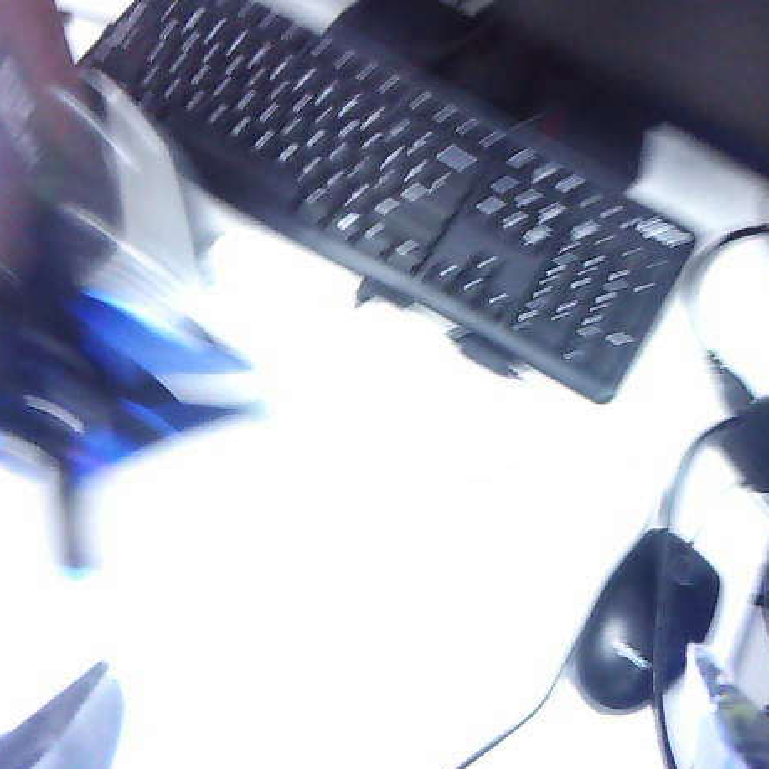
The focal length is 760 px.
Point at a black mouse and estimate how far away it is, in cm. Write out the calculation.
Position in the image: (612, 650)
Endpoints: (595, 702), (694, 549)
Apparent size = √((694 - 595)² + (702 - 549)²) = 182 px
Real size ≈ 10.4 cm
Distance from the camera = focal length × real size / apparent size = 760 × 10.4 / 182 = 43.4 cm
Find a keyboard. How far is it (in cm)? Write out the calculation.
Position in the image: (471, 216)
Endpoints: (130, 6), (648, 332)
Apparent size = √((648 - 130)² + (332 - 6)²) = 612 px
Real size ≈ 43.9 cm
Distance from the camera = focal length × real size / apparent size = 760 × 43.9 / 612 = 54.5 cm
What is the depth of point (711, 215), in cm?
58.9
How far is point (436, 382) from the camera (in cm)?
49.7
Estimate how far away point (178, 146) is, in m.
0.523
